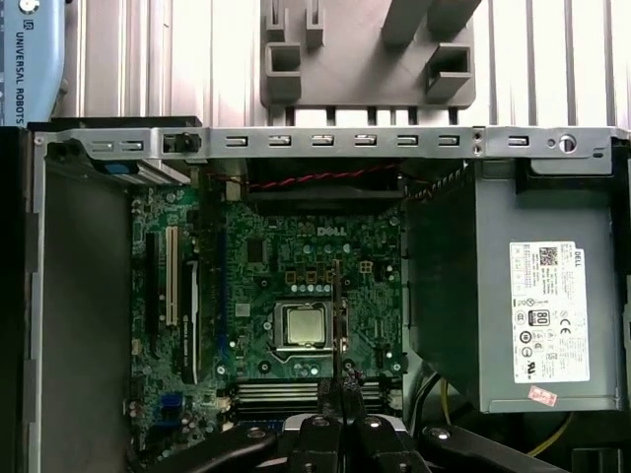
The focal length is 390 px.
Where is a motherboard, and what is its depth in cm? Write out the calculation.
Pixel: (233, 281)
Opposite edges: (132, 323), (401, 317)
Span in the image = √((401 - 132)² + (323 - 317)²) = 269 px
True span ≈ 24.3 cm
Distance from the camera = focal length × true span / span in the image = 390 × 24.3 / 269 = 35.2 cm
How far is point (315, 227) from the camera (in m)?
0.36
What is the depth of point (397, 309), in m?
0.36
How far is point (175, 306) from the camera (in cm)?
33.9
